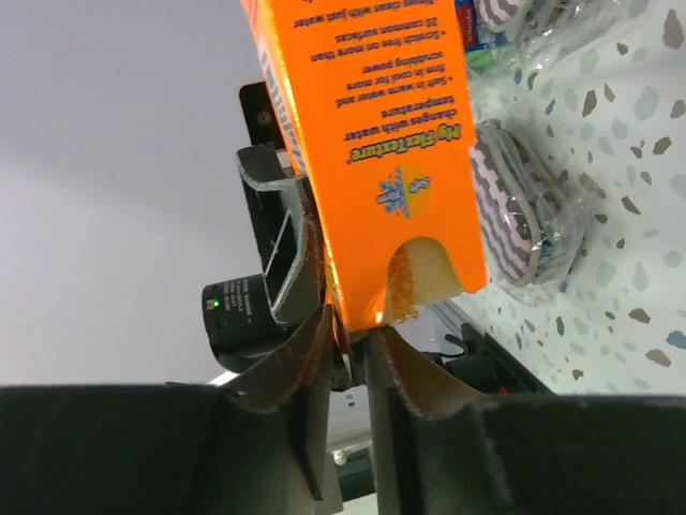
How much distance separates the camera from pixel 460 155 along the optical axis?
0.362ft

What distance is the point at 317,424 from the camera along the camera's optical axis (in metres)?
0.089

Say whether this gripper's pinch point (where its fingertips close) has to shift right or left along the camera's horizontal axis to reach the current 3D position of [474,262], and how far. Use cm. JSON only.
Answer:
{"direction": "right", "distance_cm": 3.6}

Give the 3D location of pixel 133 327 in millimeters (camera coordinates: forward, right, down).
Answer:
(775, -403, 118)

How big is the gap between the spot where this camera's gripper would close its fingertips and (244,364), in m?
0.162

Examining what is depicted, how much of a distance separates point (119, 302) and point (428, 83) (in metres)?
0.796

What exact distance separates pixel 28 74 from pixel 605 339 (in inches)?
33.34

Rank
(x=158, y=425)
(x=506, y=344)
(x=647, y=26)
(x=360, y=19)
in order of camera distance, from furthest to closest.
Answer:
(x=506, y=344), (x=647, y=26), (x=360, y=19), (x=158, y=425)

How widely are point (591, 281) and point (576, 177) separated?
8.7cm

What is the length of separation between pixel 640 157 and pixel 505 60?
0.156 meters

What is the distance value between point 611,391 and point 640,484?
15.57 inches

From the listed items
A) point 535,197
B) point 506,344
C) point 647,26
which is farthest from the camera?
point 506,344

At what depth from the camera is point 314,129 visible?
0.103 meters

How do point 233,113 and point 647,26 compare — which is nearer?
point 647,26

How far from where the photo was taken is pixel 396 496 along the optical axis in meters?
0.069

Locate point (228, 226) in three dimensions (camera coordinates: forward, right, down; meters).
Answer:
(0.756, -0.220, -0.066)

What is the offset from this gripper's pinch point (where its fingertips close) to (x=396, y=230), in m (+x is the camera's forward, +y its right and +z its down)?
(-0.036, 0.013, -0.027)

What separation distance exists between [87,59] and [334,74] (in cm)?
73.9

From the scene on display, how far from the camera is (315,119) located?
4.03 inches

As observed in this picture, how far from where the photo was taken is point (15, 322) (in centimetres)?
73.7

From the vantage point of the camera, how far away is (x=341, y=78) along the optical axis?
0.101 meters

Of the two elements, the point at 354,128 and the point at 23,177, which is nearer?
the point at 354,128

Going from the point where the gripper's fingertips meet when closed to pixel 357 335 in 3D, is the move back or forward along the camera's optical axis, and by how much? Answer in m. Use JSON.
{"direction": "back", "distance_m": 0.028}

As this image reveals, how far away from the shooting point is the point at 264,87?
0.250m

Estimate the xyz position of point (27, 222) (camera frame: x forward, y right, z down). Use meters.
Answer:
(0.698, -0.543, -0.069)

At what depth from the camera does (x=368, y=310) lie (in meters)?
0.119

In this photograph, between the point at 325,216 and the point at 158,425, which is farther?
the point at 325,216
